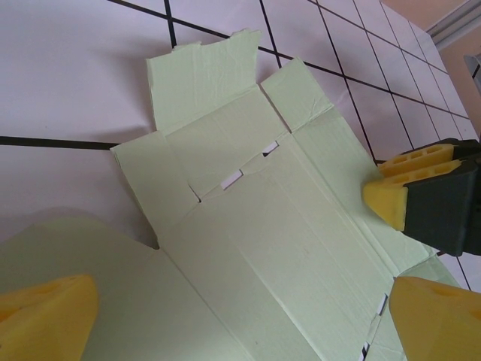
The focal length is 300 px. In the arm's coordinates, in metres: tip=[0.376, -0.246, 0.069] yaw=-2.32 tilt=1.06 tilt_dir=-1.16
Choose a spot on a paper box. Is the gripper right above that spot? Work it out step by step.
Paper box: pixel (285, 248)
Spot straight below the gripper: (169, 303)
Error right in the picture ≈ 0.073 m
Error up in the picture ≈ 0.035 m
Picture right, in the arm's axes = (cos(yaw), sin(yaw)) = (cos(-2.32), sin(-2.32)) = (-0.681, -0.732)
Picture up, in the arm's axes = (-sin(yaw), cos(yaw)) = (0.732, -0.681)
Move = error right × picture right + error up × picture up = 0.073 × (-0.681, -0.732) + 0.035 × (0.732, -0.681) = (-0.024, -0.077) m
Goal = tip + move = (0.376, -0.246) + (-0.024, -0.077) = (0.352, -0.323) m
Length of the move = √((-0.024)² + (-0.077)²) = 0.081 m
Lined up (within 0.02 m)? 0.081 ≥ 0.02, so no
